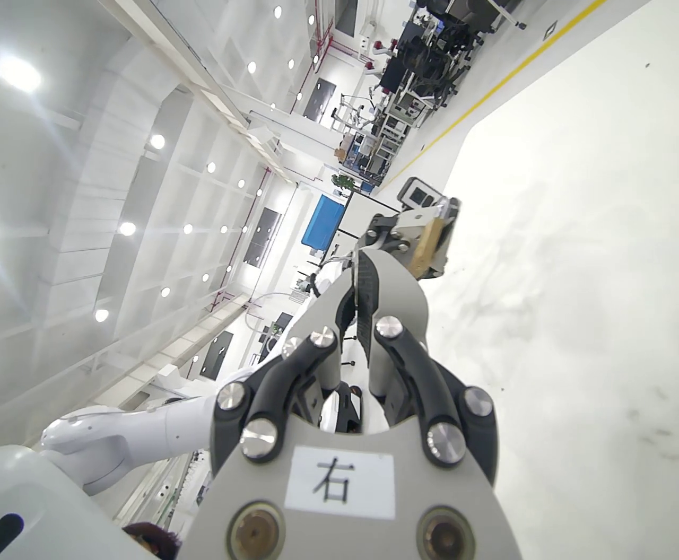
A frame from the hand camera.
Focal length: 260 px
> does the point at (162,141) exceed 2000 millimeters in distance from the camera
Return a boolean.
True
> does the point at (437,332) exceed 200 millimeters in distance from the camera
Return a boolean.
True
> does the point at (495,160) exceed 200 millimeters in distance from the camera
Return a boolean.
True
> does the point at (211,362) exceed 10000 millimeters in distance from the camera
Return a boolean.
False
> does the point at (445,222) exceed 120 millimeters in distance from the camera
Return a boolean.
True
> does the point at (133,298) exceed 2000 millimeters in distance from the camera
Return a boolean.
True
